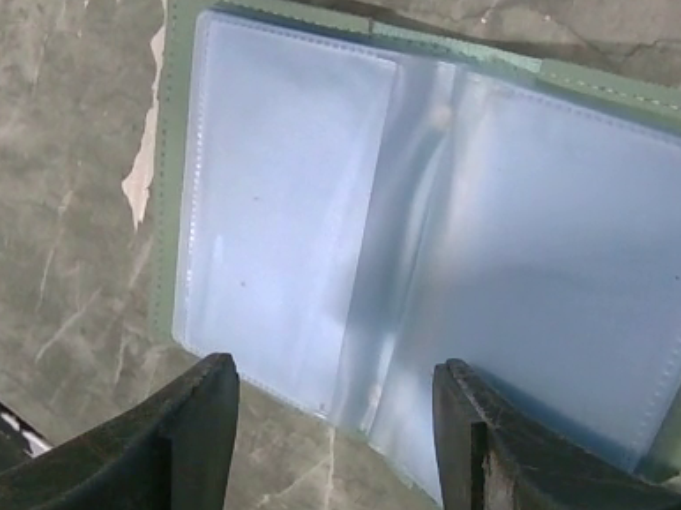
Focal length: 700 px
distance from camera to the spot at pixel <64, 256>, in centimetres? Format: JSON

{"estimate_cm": 23.8}

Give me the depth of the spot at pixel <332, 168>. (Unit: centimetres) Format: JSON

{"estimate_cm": 16.2}

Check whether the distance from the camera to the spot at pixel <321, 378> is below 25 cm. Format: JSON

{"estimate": true}

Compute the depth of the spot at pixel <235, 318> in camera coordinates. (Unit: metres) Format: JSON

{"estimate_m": 0.190}

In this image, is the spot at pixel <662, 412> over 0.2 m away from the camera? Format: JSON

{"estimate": false}

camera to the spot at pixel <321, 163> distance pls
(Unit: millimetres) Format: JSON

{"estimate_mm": 163}

